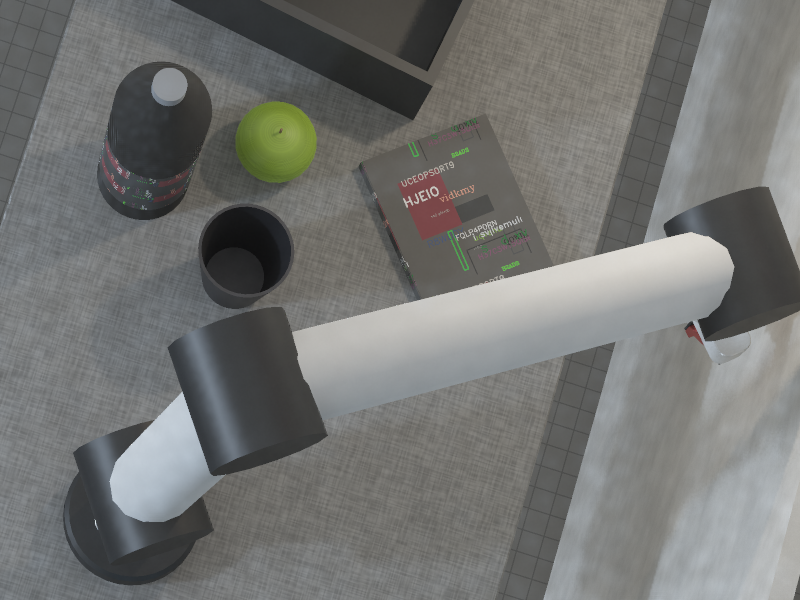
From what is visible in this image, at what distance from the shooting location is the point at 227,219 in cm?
307.2

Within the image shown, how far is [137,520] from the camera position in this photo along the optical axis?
2.884 m

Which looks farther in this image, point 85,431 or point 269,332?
point 85,431

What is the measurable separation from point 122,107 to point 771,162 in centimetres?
74.0

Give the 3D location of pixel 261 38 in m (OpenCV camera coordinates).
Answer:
(-0.133, -0.251, 3.184)

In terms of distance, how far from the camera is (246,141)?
122.78 inches

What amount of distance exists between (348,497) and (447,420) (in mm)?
122

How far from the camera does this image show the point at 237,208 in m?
3.052

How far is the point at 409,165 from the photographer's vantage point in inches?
125.20

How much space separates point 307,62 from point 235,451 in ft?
2.448

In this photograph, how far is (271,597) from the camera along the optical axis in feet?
10.129

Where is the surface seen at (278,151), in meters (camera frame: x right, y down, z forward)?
(-0.114, -0.139, 3.111)

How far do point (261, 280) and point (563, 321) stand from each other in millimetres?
532

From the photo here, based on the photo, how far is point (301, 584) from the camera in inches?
121.82

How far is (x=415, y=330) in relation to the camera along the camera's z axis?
2.619 metres

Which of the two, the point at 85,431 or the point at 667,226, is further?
the point at 85,431

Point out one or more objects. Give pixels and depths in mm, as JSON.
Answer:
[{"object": "book", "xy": [454, 210], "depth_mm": 3177}]

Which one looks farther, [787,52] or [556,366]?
[787,52]
